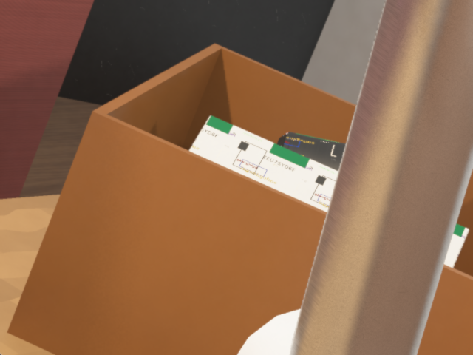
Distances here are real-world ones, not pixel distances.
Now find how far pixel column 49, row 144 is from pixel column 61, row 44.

2.7 metres

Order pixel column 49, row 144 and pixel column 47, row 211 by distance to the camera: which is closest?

Pixel column 47, row 211

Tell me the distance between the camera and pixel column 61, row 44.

1.9 metres

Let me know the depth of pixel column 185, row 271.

1.3 metres

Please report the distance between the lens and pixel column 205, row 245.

1.3 metres

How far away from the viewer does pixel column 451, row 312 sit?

1.2 metres

